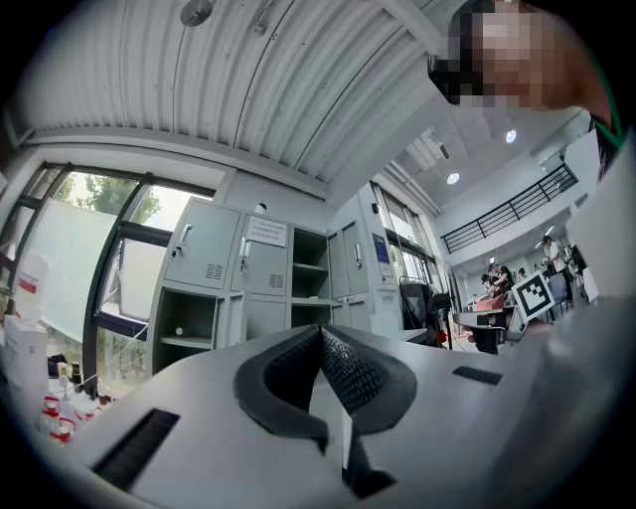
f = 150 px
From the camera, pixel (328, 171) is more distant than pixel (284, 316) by 105 cm.
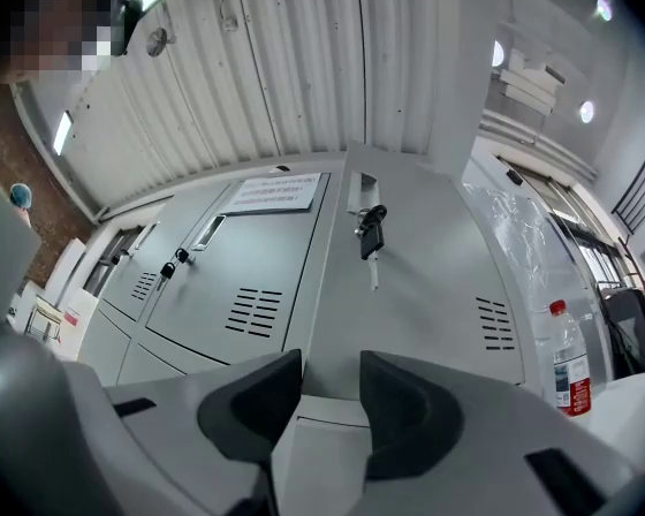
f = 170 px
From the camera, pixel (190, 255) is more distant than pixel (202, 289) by 5 cm.
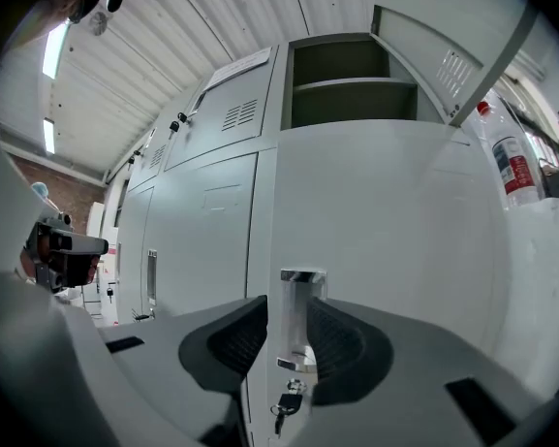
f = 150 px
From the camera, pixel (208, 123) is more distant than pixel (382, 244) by 14 cm.
